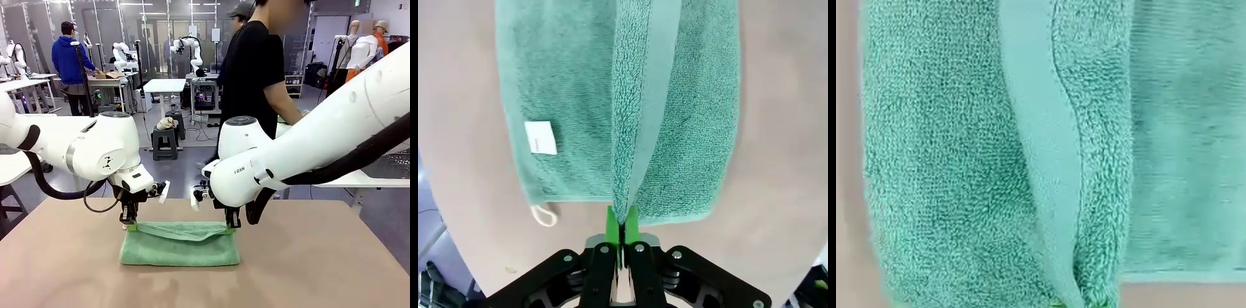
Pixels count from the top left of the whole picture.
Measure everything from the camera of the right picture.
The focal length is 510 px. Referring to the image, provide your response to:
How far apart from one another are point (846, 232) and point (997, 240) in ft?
0.216

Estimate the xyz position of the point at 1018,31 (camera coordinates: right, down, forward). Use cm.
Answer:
(-0.6, -3.2, 13.2)

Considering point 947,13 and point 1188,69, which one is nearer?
point 947,13

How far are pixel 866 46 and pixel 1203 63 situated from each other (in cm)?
12.6

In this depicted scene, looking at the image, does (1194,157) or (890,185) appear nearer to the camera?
(890,185)

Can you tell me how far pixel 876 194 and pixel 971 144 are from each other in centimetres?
4.4

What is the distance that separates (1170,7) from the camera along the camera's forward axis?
18.4 centimetres

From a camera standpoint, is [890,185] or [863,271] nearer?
[890,185]

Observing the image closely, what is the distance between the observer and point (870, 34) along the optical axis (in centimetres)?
17.0

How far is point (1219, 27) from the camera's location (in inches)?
7.45

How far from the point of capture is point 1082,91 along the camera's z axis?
0.437ft

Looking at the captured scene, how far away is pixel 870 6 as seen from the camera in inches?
6.59

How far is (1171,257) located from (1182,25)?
0.330 feet

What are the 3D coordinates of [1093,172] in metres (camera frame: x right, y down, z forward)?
(0.014, 0.005, 0.134)

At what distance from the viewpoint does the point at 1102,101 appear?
5.30 inches

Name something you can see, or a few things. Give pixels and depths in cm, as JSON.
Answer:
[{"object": "towel", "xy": [1232, 85], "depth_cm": 19.8}]

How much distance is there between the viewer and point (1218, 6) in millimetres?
186

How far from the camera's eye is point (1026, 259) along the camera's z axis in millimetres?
190
